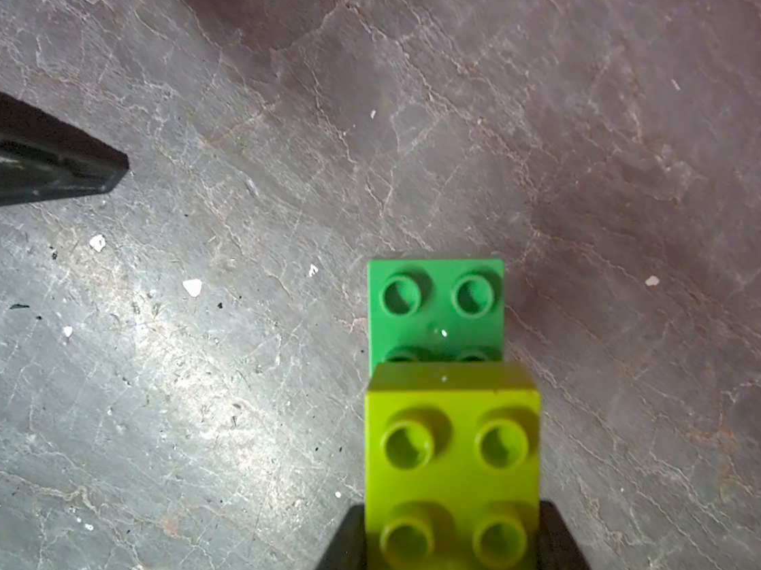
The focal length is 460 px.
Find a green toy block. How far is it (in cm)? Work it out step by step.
Location: (452, 416)
Edges: (365, 527), (537, 527)
Span in the image = 537 - 365 = 172 px
True span ~ 3.1 cm
Distance = focal length * true span / span in the image = 460 * 3.1 / 172 = 8.3 cm
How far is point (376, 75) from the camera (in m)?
0.231
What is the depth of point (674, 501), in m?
0.265
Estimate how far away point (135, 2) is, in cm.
21.8
